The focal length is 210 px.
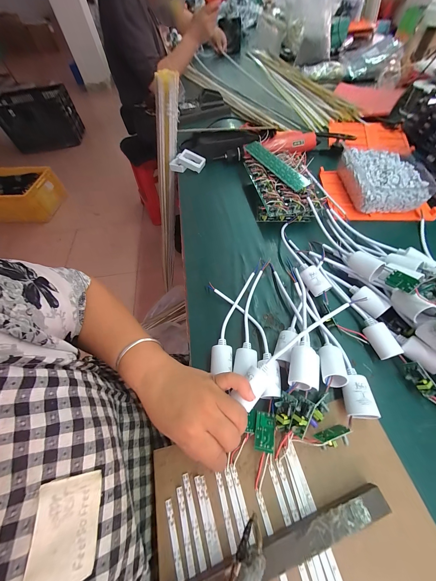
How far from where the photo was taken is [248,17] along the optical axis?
1.432 m

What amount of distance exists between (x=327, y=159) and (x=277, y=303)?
47.0cm

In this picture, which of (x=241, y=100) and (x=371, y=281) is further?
(x=241, y=100)

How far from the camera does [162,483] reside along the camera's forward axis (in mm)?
227

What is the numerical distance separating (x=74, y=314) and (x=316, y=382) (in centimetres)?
30.6

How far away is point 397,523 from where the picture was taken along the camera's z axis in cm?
20.1

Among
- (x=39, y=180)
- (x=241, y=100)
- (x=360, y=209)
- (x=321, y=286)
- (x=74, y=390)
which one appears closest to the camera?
(x=74, y=390)

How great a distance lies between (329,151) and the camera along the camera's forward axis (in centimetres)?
54.5

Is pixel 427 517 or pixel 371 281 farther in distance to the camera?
pixel 371 281

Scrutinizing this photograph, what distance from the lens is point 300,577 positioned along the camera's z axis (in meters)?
0.189

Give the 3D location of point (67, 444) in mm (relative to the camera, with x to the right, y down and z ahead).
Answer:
(-119, 121, 165)

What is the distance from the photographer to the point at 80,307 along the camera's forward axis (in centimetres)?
26.8

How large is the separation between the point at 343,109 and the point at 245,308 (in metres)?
0.713

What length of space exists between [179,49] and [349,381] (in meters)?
1.403

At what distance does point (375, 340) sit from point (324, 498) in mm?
188

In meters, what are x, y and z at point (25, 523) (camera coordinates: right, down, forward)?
(-0.129, 0.156, 0.141)

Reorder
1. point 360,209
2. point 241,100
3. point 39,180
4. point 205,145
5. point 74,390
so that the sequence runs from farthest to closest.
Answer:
point 39,180
point 241,100
point 205,145
point 360,209
point 74,390

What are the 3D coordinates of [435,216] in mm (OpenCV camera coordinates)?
(416, -142, 401)

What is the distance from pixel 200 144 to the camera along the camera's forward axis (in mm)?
538

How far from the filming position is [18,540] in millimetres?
137

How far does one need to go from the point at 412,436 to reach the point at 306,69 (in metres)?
1.196

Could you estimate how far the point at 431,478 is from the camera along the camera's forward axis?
221 millimetres

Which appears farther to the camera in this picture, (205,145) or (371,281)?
(205,145)
